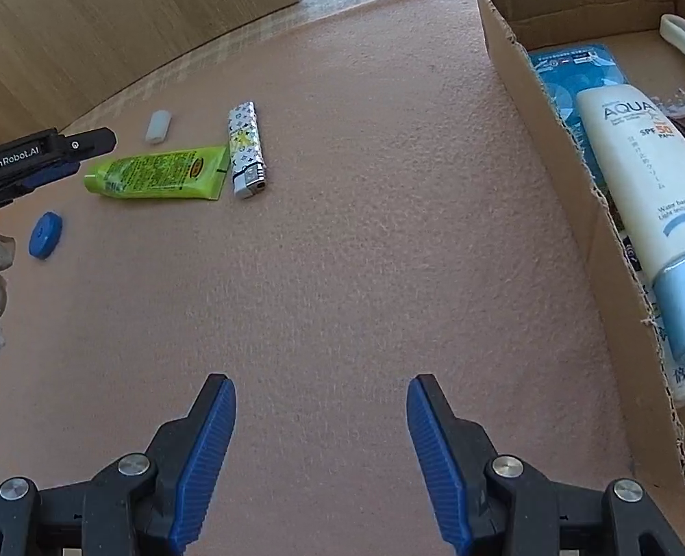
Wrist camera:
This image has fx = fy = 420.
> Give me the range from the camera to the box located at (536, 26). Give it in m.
0.209m
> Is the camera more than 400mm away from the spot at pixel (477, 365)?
no
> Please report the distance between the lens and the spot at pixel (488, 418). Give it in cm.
17.3cm
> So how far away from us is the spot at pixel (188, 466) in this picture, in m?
0.074m
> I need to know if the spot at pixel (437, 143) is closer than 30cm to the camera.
yes
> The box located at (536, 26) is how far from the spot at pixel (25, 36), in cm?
51.2cm
